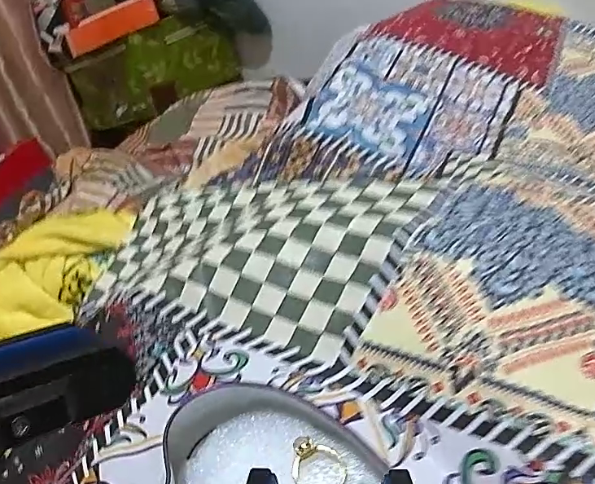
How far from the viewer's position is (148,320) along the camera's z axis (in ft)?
0.937

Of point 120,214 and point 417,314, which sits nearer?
point 417,314

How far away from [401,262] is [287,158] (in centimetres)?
29.4

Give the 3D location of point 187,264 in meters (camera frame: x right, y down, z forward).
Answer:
(-0.066, 0.012, 0.297)

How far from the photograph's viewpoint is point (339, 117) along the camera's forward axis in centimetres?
52.7

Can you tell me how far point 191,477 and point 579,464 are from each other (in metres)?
0.153

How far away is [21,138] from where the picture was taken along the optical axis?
1.633m

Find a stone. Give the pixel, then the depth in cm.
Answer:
[318,468], 17.1 cm

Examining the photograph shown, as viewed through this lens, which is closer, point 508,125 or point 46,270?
point 46,270

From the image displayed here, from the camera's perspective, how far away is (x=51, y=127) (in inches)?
66.39

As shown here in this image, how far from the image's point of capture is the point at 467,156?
19.81 inches

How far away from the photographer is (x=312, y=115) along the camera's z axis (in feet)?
1.814

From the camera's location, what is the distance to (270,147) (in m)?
0.530

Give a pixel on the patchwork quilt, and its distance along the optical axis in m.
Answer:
(542,314), 0.208 m

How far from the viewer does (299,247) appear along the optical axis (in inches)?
11.10

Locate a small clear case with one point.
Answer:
[173,444]

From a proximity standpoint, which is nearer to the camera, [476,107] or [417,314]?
[417,314]

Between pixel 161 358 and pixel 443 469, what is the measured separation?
158 mm

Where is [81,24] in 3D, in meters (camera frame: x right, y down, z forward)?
(-0.649, -0.703, 1.347)

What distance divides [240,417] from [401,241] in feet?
0.411
